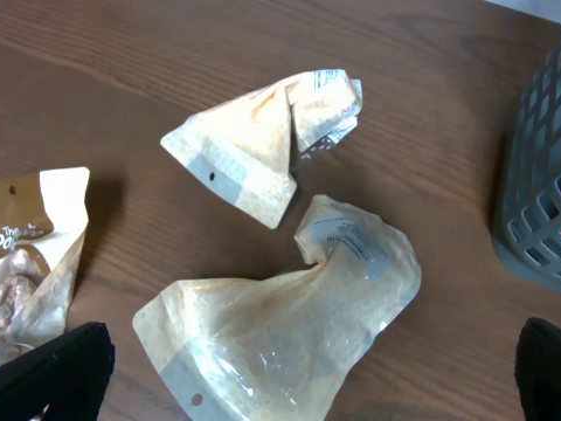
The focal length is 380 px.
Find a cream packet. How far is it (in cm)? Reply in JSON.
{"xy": [256, 345], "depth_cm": 26.1}
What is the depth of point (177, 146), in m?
0.372
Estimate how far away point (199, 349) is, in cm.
26.8
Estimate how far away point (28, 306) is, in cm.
27.0
